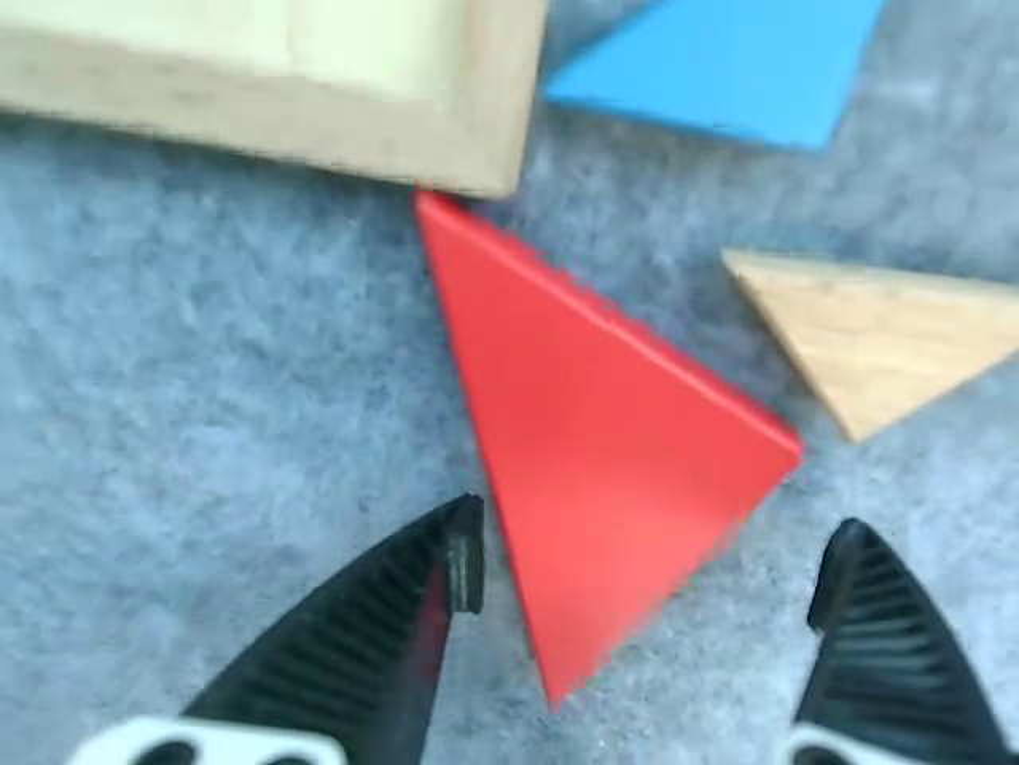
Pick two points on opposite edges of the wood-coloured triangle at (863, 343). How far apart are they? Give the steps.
Physical size: about 2.5 cm
Opposite edges: (851, 440), (874, 268)
Apparent size = sqrt((874 - 851)^2 + (440 - 268)^2) = 174 px
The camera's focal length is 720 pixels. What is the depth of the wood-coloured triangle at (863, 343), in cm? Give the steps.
Depth = focal length * physical size / apparent size = 720 * 2.5 / 174 = 10.3 cm
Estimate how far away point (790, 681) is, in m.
0.136
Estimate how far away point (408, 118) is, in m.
0.086
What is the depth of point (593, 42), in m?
0.089
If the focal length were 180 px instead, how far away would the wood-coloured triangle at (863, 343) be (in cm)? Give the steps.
Depth = focal length * physical size / apparent size = 180 * 2.5 / 174 = 2.6 cm
